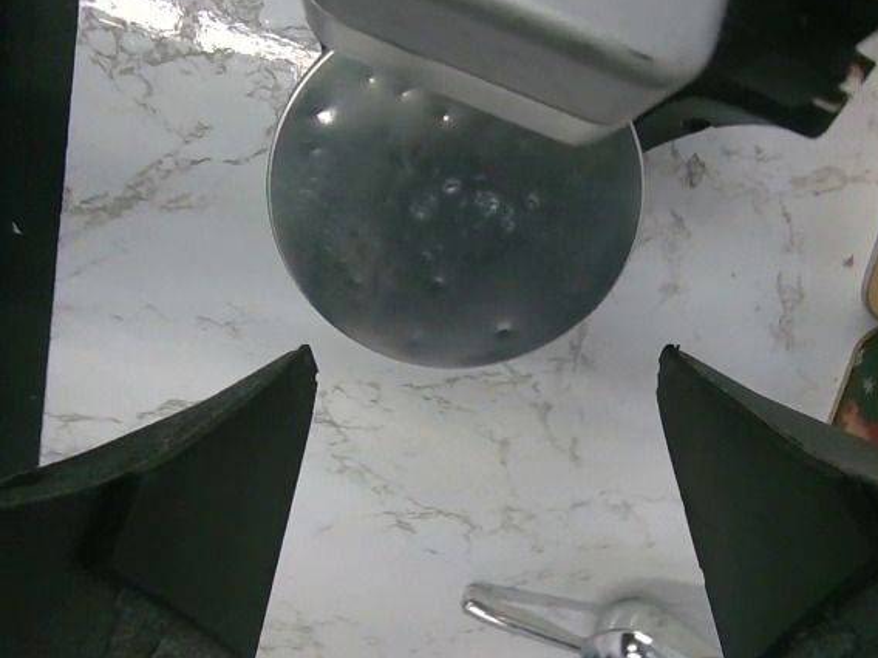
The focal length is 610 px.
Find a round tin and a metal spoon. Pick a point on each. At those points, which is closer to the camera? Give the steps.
Round tin: pixel (455, 212), depth ≈ 13.4 cm
Metal spoon: pixel (602, 630), depth ≈ 30.9 cm
Comparison: 13.4 < 30.9
Answer: round tin
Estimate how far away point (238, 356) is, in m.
0.261
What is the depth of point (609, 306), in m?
0.259
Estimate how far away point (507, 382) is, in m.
0.272
